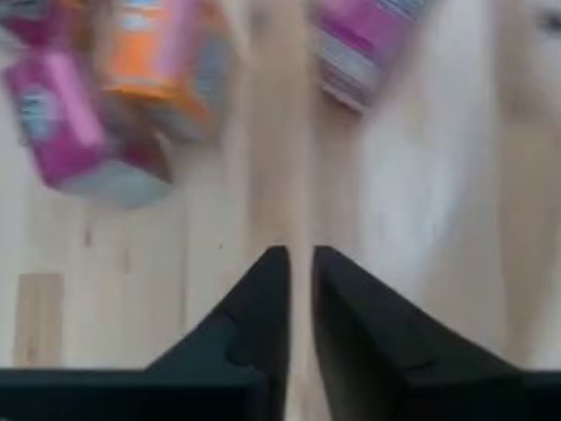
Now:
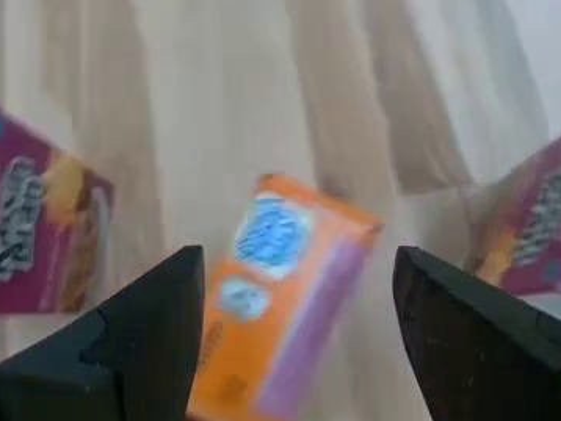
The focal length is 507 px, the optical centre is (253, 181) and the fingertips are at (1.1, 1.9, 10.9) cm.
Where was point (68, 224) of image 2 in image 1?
[74, 7]
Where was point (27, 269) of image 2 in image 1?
[44, 19]
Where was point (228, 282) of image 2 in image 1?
[123, 14]
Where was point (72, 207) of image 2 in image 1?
out of view
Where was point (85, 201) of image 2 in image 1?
out of view
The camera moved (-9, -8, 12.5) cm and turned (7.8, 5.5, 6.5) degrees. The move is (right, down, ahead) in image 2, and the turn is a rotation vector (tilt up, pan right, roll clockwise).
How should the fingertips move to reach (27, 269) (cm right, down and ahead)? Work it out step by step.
In image 1: (44, 19)
Lens distortion: small
With the camera's turn undone = (44, 19) rotated by (-7.8, -5.5, -6.5) degrees = (-22, 114)
Shift in y = 114 - 269 = -155 px
Pixels from centre = 114 - 181 = -67 px
Depth = (focal length · move down - pixels from centre · move ahead) / shift = (507 · (-8) - (-67) · 12.5) / (-155) = (-4056 - (-837.5)) / (-155) = -3218.5 / (-155) = 20.8 cm
Right of the camera = (x - centre x) · depth / focal length = (27 - 253) · 20.8 / 507 = -9.3 cm
Down from the camera = (y - centre y) · depth / focal length = (269 - 181) · 20.8 / 507 = 3.6 cm
From the fingertips = (right, down, depth) - fingertips = (-9.3, 3.6, 20.8) - (1.1, 1.9, 10.9) = (-10.4, 1.7, 9.9) cm
Is that point where the fingertips would close? no
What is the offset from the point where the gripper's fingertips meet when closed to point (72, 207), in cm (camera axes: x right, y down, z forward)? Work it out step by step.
In image 1: out of view, so can't triangulate
Depth ≈ 23.7 cm
Right of the camera = (x - centre x) · depth / focal length = (72 - 253) · 23.7 / 507 = -8.5 cm
Down from the camera = (y - centre y) · depth / focal length = (207 - 181) · 23.7 / 507 = 1.2 cm
From the fingertips = (right, down, depth) - fingertips = (-8.5, 1.2, 23.7) - (1.1, 1.9, 10.9) = (-9.6, -0.7, 12.8) cm
Is that point where the fingertips would close? no
